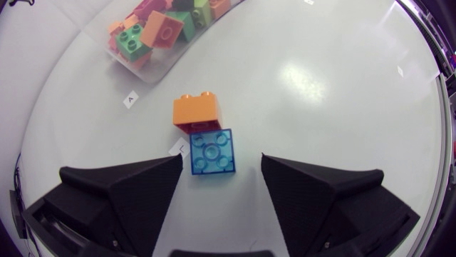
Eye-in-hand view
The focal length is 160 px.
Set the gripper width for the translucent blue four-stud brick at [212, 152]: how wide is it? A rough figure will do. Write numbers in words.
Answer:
Thirty millimetres
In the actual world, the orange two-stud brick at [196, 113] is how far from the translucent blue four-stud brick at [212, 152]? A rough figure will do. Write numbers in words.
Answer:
Twenty-nine millimetres
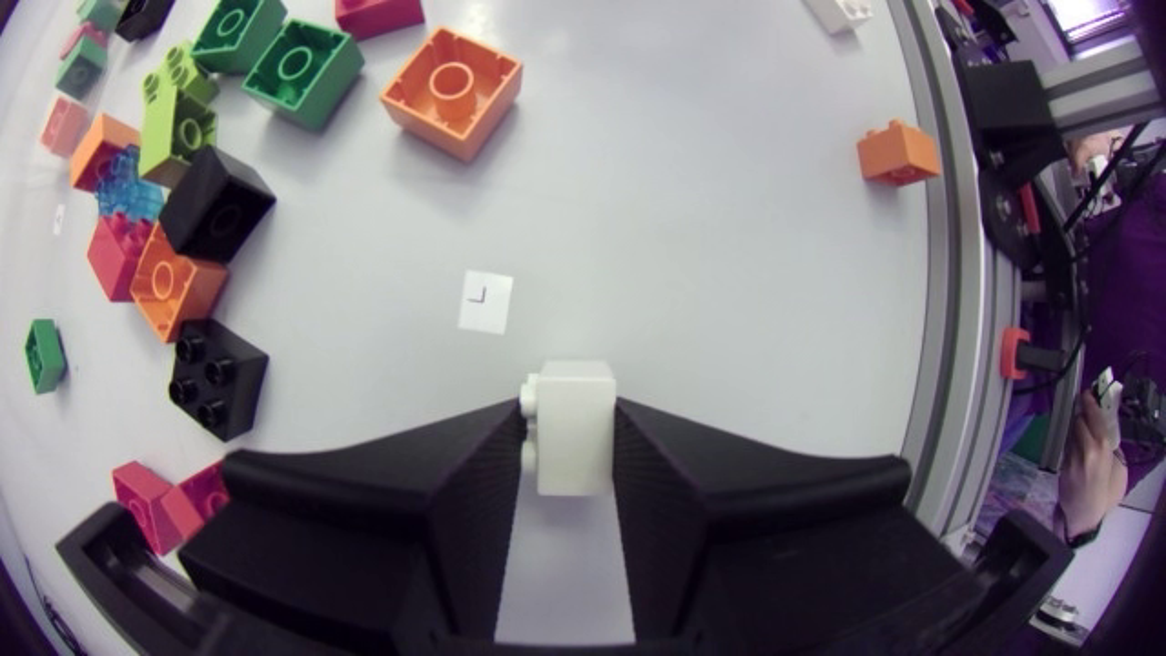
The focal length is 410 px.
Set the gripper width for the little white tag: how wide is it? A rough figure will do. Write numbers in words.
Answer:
Fifteen millimetres
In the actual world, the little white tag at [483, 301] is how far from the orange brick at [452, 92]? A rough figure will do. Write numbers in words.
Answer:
Sixty-eight millimetres
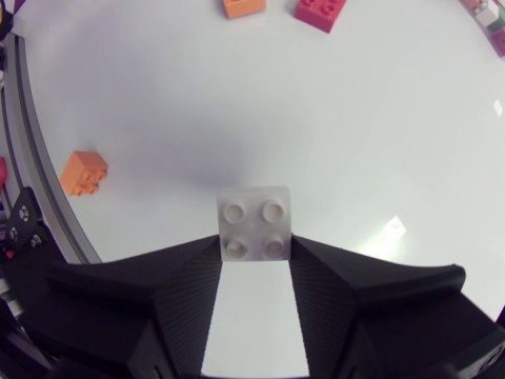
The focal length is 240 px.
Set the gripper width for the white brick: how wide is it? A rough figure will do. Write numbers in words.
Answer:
Twenty-nine millimetres
